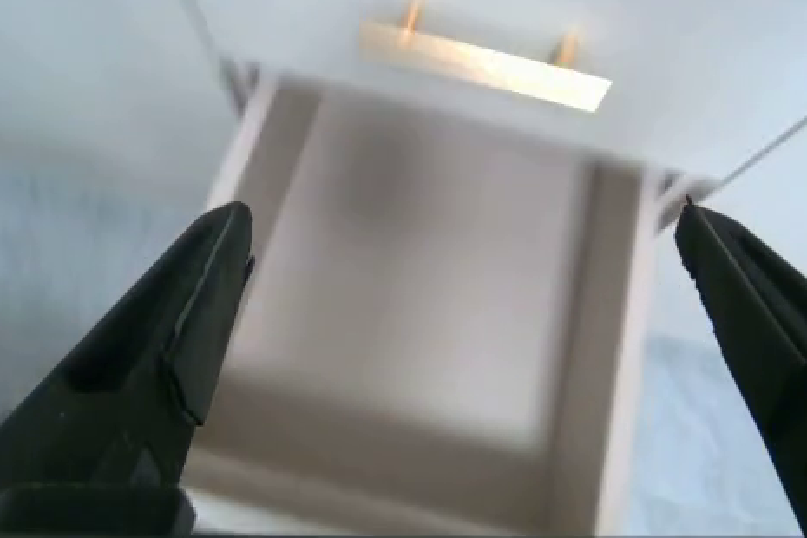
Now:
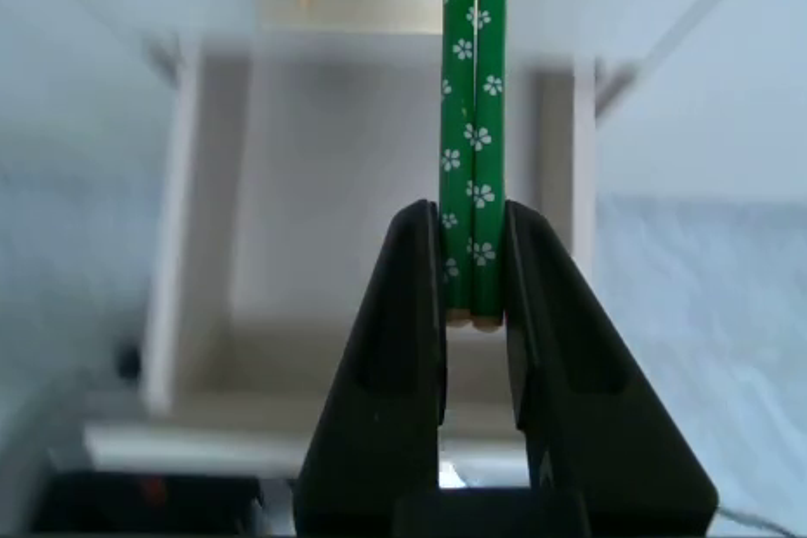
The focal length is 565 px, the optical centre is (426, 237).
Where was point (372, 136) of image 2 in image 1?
[418, 211]
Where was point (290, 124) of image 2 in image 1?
[339, 182]
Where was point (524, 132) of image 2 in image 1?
[572, 240]
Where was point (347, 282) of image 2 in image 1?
[359, 355]
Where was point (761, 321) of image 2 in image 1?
[780, 505]
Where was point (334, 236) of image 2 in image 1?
[356, 305]
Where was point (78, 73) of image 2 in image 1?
[157, 74]
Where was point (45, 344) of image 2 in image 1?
[15, 364]
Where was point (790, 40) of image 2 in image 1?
out of view
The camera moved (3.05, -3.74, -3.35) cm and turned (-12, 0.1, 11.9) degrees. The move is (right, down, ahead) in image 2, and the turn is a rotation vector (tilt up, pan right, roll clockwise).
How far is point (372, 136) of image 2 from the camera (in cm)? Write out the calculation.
Match in image 1: (418, 211)
Lens distortion: small
Corrected for the turn = (418, 211) rotated by (12, -0.1, -11.9) degrees = (399, 93)
Disparity in y = 93 - 136 = -43 px
Pixels from centre = 93 - 237 = -144 px
Depth = (focal length × move down - pixels from centre × move ahead) / disparity = (565 × (-3.74) - (-144) × (-3.35)) / (-43) = (-2113.1 - 482.4) / (-43) = -2595.5 / (-43) = 60.4 cm
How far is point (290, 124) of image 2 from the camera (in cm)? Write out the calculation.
Match in image 1: (339, 182)
Lens distortion: small
Corrected for the turn = (339, 182) rotated by (12, -0.1, -11.9) degrees = (312, 80)
Disparity in y = 80 - 124 = -44 px
Pixels from centre = 80 - 237 = -157 px
Depth = (focal length × move down - pixels from centre × move ahead) / disparity = (565 × (-3.74) - (-157) × (-3.35)) / (-44) = (-2113.1 - 525.95) / (-44) = -2639.05 / (-44) = 60.0 cm
